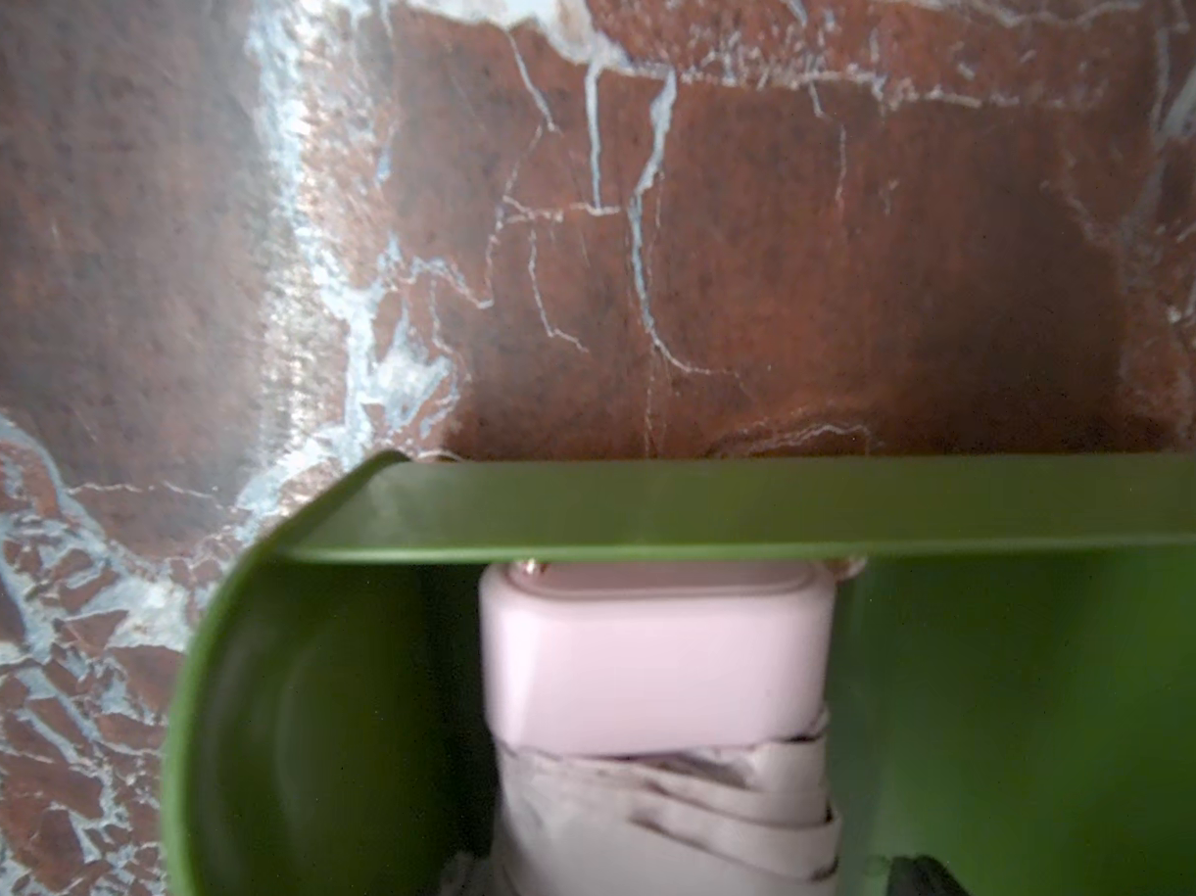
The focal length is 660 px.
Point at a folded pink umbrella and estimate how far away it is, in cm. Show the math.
Pixel: (663, 829)
Edge pixels: (494, 827), (841, 824)
Size in the image = √((841 − 494)² + (827 − 824)²) = 347 px
True size ≈ 5.3 cm
Depth = focal length × true size ÷ size in the image = 660 × 5.3 ÷ 347 = 10.1 cm
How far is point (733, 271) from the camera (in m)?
0.112
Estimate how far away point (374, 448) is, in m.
0.117
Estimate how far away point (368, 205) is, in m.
0.104
